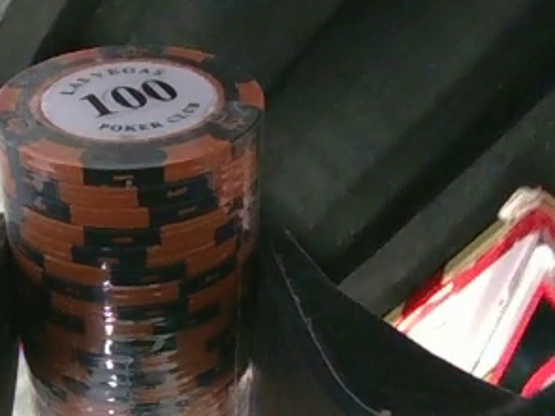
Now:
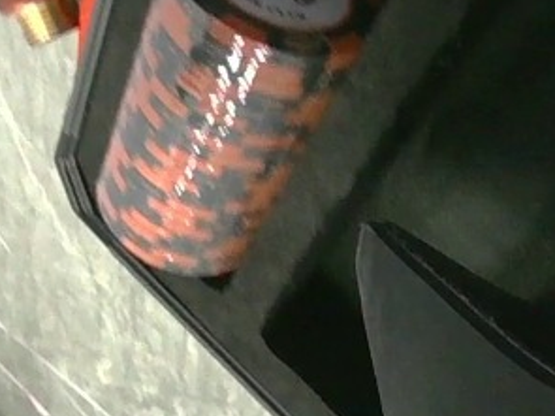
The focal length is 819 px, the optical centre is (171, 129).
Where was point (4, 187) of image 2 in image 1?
out of view
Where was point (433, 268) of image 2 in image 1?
on the gripper
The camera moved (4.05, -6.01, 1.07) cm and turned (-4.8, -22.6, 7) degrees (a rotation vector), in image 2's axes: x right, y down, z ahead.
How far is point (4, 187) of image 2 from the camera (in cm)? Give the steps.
Same point in image 1: out of view, so can't triangulate
Depth by eye ≈ 35.5 cm
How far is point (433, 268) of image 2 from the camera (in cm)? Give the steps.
Same point in image 1: it moves with the camera, so can't triangulate
Depth by eye ≈ 11.2 cm
